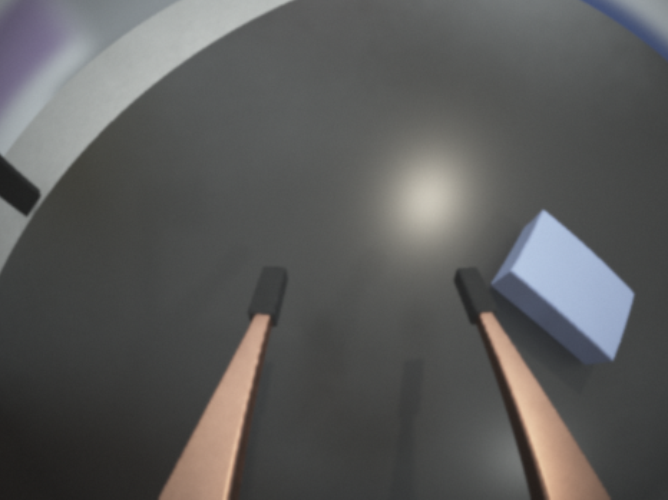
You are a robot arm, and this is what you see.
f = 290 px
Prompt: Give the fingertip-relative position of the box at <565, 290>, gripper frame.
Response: Right: 103 millimetres, down: 20 millimetres, forward: 3 millimetres.

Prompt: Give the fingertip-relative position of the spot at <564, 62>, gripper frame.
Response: Right: 272 millimetres, up: 117 millimetres, forward: 255 millimetres.

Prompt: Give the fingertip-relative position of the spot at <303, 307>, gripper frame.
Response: Left: 34 millimetres, down: 43 millimetres, forward: 24 millimetres.

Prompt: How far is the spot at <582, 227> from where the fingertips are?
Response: 169 millimetres.

